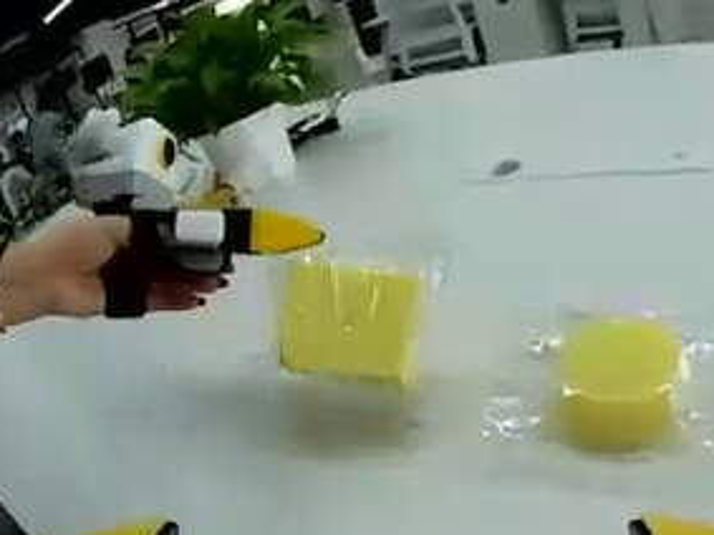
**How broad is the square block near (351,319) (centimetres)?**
Close to 9.5 cm.

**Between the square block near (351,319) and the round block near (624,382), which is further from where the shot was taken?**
That would be the square block.

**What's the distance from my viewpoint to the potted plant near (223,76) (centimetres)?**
Somewhere near 70.1 cm.

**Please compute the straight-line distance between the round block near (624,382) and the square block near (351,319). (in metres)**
Around 0.178 m, point to point.

